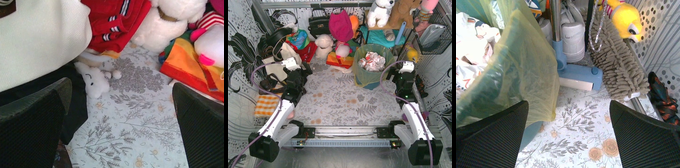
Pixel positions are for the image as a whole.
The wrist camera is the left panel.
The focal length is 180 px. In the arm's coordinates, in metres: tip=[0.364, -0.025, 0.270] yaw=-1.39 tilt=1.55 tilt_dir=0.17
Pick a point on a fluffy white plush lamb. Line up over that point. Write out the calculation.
Fluffy white plush lamb: at (179, 1)
Where the gripper would land: (89, 151)
Offset right in the picture ≈ 0.142 m
Offset up in the picture ≈ 0.274 m
Picture right, in the arm's axes = (cos(yaw), sin(yaw)) = (cos(-1.39), sin(-1.39)) = (0.180, -0.984)
Picture up, in the arm's axes = (-sin(yaw), cos(yaw)) = (0.984, 0.180)
Move = offset right × picture right + offset up × picture up = 0.142 × (0.180, -0.984) + 0.274 × (0.984, 0.180) = (0.295, -0.090) m
New position = tip + move = (0.364, -0.025) + (0.295, -0.090) = (0.659, -0.115) m
Distance to move = √(0.295² + (-0.090)²) = 0.308 m
Lined up before moving (within 0.02 m)? 0.308 ≥ 0.02, so no
